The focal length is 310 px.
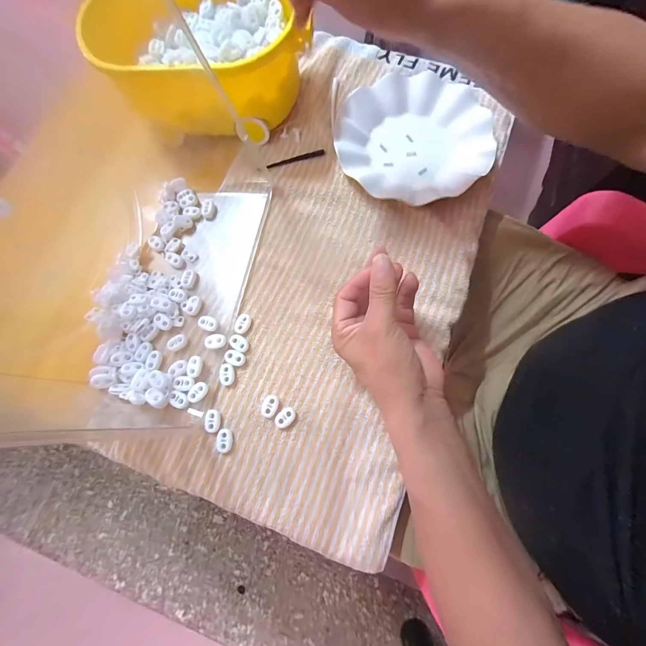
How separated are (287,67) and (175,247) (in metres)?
0.238

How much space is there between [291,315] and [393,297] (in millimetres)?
132

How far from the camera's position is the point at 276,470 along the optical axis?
1.004 feet

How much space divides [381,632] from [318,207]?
86.6 cm

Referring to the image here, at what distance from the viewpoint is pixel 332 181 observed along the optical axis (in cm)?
38.5

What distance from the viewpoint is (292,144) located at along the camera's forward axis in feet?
1.321

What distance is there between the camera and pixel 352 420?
311mm

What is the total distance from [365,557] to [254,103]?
1.581 ft

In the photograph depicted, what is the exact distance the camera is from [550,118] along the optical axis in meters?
0.284

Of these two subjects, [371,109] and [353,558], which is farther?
[371,109]

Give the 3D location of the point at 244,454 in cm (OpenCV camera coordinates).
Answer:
(-7.8, 13.1, 31.1)

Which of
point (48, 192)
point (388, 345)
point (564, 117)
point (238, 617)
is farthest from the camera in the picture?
point (238, 617)

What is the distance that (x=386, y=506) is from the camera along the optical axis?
28.9cm

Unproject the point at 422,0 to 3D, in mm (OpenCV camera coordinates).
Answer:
(71, -230, 222)

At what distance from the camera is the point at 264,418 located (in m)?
0.317

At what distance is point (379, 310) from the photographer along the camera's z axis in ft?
0.802

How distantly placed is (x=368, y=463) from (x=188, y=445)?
0.586 feet

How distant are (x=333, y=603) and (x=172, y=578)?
377 mm

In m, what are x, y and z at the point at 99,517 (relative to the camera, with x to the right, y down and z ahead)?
(-0.570, 0.496, 0.796)

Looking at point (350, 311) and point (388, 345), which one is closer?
point (388, 345)

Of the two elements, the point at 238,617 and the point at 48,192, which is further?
the point at 238,617

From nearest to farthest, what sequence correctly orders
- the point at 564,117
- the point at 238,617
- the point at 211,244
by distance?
1. the point at 564,117
2. the point at 211,244
3. the point at 238,617

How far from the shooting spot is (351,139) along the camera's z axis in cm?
38.4
